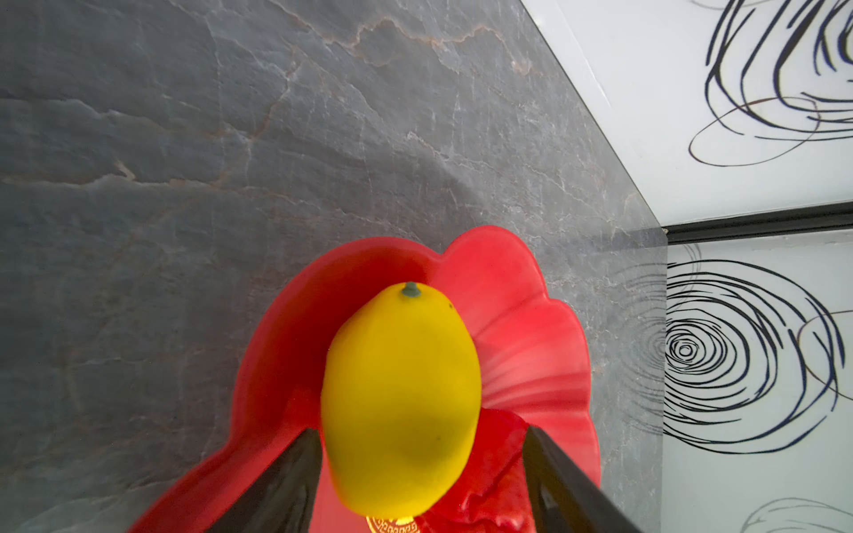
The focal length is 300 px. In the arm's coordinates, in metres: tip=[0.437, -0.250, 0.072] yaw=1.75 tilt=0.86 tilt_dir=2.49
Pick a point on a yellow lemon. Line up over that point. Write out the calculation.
Yellow lemon: pixel (401, 395)
Spot straight below the gripper: (421, 443)
Offset right in the image ~ -0.009 m
Offset up in the image ~ 0.017 m
Image right, in the arm's axes = (cos(yaw), sin(yaw)) = (cos(1.75), sin(1.75)) = (-0.178, 0.984)
Image up, in the arm's axes = (-sin(yaw), cos(yaw)) = (-0.984, -0.178)
Move = offset right * image right + offset up * image up = -0.009 * (-0.178, 0.984) + 0.017 * (-0.984, -0.178) = (-0.015, -0.012) m
Goal = tip + move = (0.437, -0.250) + (-0.015, -0.012) = (0.422, -0.262) m
Distance to move = sqrt((-0.015)**2 + (-0.012)**2) = 0.019 m
Already lined up (within 0.02 m)? 0.019 < 0.02, so yes
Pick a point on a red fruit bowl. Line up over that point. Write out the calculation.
Red fruit bowl: pixel (525, 330)
Spot straight below the gripper: (421, 443)
Offset right in the image ~ 0.113 m
Offset up in the image ~ 0.022 m
Image right, in the arm's axes = (cos(yaw), sin(yaw)) = (cos(1.75), sin(1.75)) = (-0.178, 0.984)
Image up, in the arm's axes = (-sin(yaw), cos(yaw)) = (-0.984, -0.178)
Move = offset right * image right + offset up * image up = 0.113 * (-0.178, 0.984) + 0.022 * (-0.984, -0.178) = (-0.042, 0.107) m
Goal = tip + move = (0.437, -0.250) + (-0.042, 0.107) = (0.395, -0.143) m
Distance to move = sqrt((-0.042)**2 + 0.107**2) = 0.115 m
Already lined up (within 0.02 m)? 0.115 >= 0.02, so no
